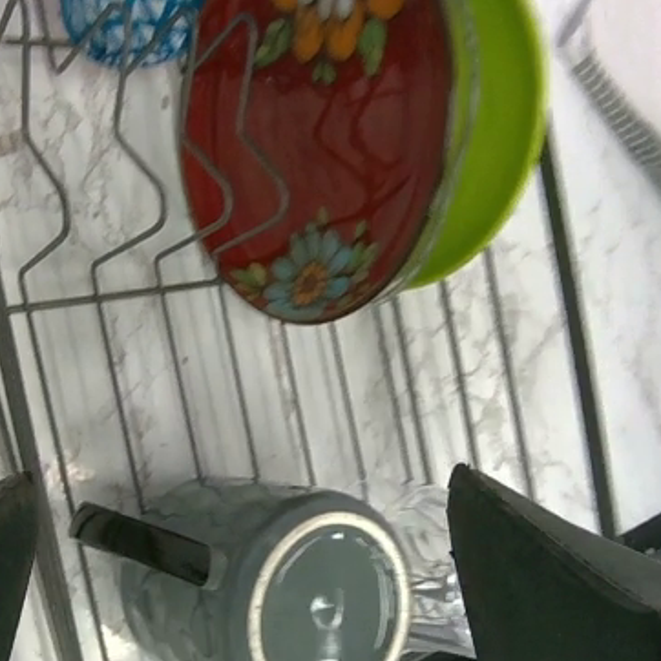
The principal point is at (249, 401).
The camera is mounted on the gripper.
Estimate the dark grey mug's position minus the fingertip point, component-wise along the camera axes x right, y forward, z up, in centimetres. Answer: (0.7, 8.8, -4.4)
